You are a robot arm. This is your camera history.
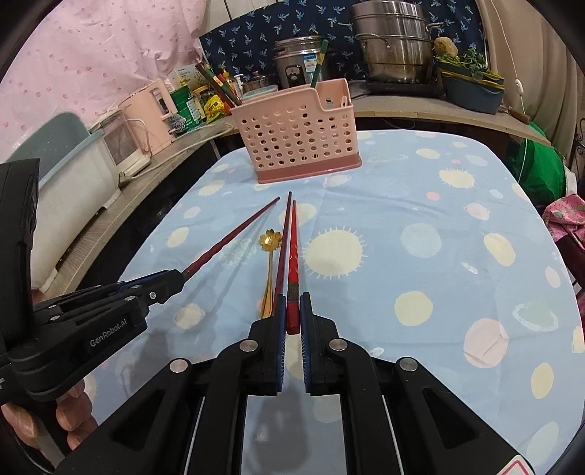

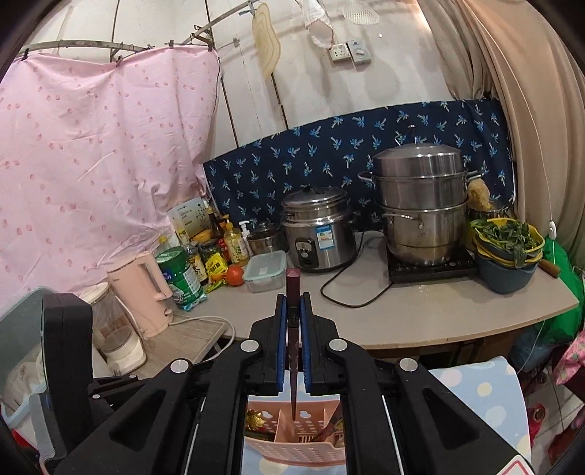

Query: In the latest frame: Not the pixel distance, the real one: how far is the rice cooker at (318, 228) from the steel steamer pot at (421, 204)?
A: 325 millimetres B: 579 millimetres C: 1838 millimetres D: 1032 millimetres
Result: A
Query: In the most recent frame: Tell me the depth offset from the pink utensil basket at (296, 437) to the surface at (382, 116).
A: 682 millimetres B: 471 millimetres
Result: B
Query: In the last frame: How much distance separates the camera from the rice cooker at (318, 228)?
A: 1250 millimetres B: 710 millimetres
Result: B
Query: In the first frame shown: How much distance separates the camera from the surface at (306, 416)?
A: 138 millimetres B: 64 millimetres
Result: A
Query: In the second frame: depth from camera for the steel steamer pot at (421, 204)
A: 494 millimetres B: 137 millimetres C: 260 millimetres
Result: A
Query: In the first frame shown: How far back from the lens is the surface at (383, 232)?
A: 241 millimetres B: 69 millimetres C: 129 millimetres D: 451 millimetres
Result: A
